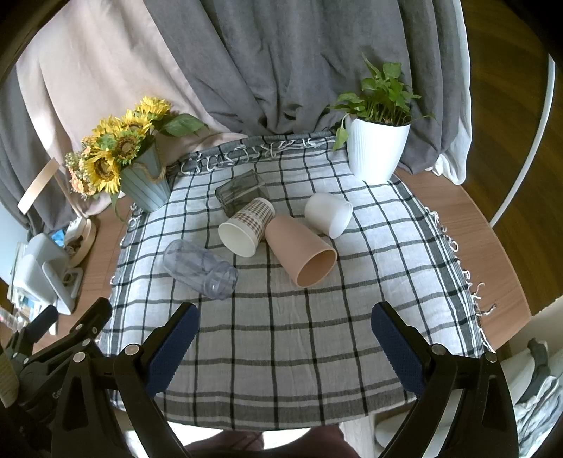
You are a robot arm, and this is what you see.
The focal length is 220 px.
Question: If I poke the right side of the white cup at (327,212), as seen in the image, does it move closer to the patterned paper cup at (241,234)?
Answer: yes

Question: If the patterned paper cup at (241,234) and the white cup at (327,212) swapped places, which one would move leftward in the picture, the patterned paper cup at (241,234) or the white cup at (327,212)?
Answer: the white cup

